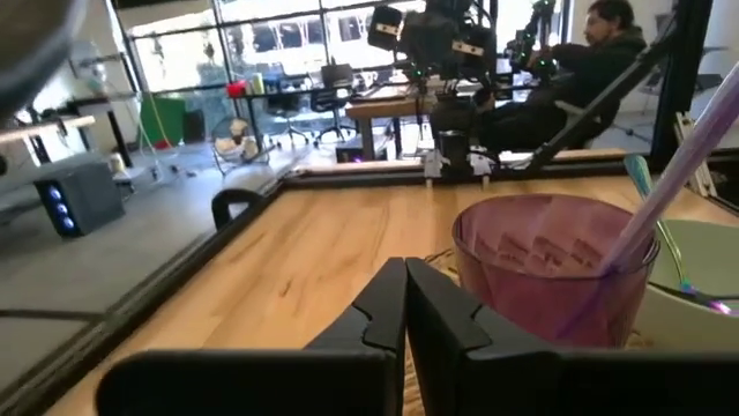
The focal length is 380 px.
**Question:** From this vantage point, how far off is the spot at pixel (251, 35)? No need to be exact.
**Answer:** 4.7 m

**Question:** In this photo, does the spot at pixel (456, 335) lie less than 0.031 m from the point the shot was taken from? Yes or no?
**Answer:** No

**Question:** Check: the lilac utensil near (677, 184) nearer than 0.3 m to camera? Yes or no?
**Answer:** Yes

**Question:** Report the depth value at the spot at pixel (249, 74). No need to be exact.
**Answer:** 4.9 m

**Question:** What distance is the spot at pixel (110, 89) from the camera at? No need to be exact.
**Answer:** 4.0 m

